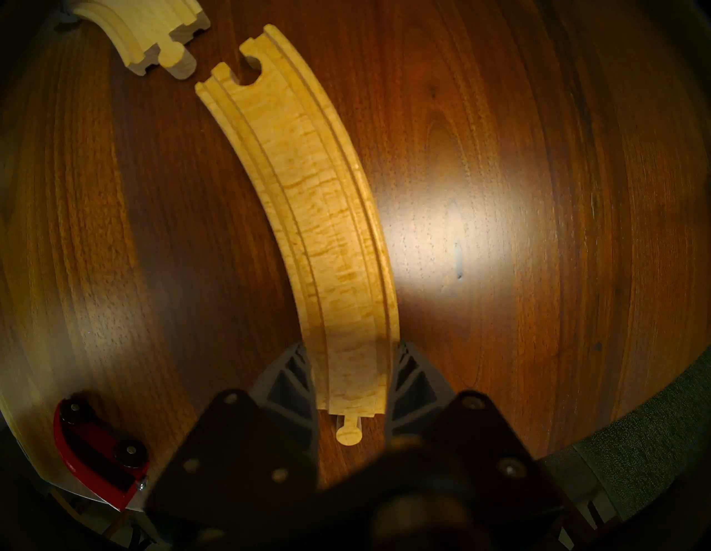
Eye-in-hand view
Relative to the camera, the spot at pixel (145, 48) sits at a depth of 3.3 inches.
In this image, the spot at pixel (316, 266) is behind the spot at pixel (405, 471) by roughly 2.0 inches.
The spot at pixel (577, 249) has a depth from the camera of 4.6 inches.
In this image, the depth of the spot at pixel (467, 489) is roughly 1.9 inches.
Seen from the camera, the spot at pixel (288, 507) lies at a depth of 1.8 inches.
